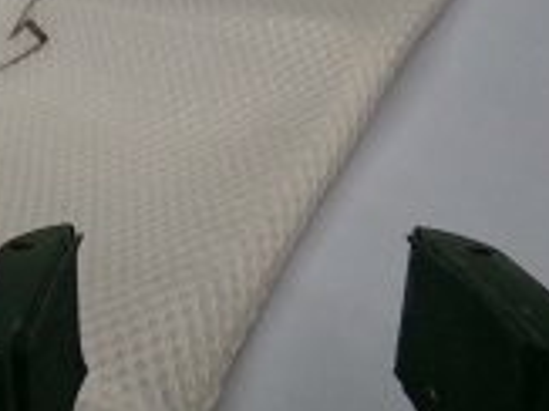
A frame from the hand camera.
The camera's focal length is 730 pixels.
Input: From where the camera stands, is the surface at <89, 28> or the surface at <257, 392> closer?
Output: the surface at <257, 392>
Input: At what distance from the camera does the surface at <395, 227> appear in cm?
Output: 18.8 centimeters
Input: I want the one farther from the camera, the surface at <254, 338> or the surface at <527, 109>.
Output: the surface at <527, 109>
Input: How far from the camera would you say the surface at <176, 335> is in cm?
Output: 16.3 centimeters
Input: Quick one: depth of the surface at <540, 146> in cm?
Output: 20.4 centimeters
